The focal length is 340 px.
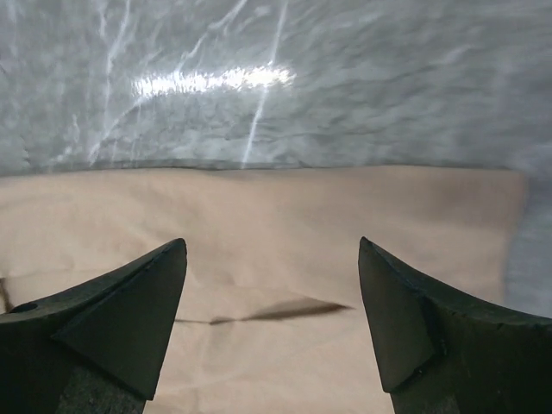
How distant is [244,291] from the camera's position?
249 mm

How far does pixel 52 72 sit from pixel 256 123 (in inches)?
5.95

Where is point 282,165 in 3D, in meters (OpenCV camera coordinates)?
(0.000, -0.025, 0.214)

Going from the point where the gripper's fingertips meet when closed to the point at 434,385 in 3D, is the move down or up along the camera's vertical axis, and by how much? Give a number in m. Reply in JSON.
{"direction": "down", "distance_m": 0.021}

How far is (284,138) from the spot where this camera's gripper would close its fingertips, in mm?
84

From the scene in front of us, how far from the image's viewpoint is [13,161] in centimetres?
26.3

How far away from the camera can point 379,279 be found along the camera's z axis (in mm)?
115

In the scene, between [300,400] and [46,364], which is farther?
[300,400]

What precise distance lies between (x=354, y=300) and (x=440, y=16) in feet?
0.573

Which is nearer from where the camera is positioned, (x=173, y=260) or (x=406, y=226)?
(x=173, y=260)

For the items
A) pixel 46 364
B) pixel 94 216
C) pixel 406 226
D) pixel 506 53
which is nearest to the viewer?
pixel 46 364

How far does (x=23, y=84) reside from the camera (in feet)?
0.789

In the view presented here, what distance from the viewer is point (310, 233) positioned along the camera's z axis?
22.3 cm

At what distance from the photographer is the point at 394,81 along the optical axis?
0.608ft

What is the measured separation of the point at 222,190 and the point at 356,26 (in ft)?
0.417

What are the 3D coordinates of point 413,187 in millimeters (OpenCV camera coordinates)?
(77, -10, 199)

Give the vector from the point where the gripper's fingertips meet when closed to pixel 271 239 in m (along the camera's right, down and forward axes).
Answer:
(-0.003, 0.005, 0.082)

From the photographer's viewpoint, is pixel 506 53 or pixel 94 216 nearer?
pixel 506 53

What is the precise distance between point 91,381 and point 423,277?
0.090 m

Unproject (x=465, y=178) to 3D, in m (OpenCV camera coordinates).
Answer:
(0.104, -0.015, 0.192)

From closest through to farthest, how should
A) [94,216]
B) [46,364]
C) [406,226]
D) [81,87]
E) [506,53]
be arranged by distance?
[46,364], [506,53], [406,226], [81,87], [94,216]

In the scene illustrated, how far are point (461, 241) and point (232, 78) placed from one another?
0.169 meters

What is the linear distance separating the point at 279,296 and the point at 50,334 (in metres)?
0.190

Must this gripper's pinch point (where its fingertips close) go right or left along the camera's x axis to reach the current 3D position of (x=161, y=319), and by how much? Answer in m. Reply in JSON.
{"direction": "left", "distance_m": 0.037}

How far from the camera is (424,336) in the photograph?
0.256ft

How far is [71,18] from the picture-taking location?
21.7 cm

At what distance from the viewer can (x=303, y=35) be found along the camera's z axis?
189 millimetres
